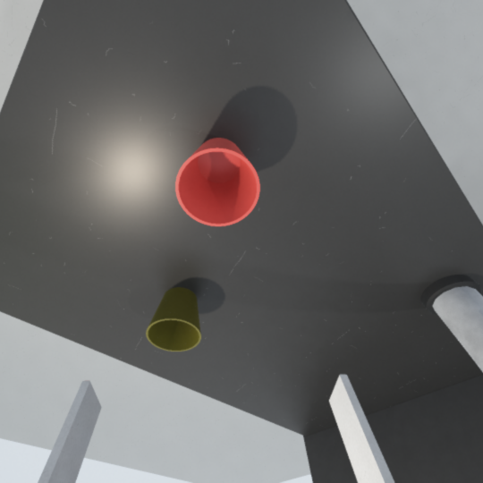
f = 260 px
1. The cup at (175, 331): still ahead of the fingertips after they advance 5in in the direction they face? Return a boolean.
True
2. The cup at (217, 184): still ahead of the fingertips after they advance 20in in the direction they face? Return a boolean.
False
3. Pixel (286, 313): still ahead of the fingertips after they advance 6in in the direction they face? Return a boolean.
True
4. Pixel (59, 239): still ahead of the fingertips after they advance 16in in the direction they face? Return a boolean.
False
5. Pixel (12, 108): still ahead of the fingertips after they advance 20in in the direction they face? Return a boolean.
False
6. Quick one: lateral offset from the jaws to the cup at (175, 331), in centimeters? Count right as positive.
-7.8
